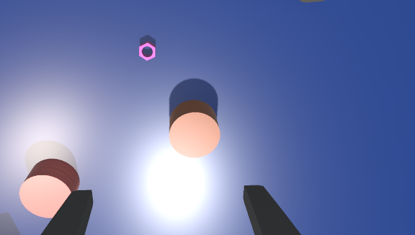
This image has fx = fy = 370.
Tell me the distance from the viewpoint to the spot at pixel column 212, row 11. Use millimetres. roughly 221 millimetres
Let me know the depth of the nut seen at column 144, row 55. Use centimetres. roughly 23 centimetres
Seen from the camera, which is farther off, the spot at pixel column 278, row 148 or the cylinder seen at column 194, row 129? the spot at pixel column 278, row 148
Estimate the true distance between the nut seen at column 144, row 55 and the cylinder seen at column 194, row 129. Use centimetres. roughly 5 centimetres
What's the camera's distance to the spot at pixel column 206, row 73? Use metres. roughly 0.24 metres
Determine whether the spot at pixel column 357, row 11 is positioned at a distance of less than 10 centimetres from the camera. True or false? false
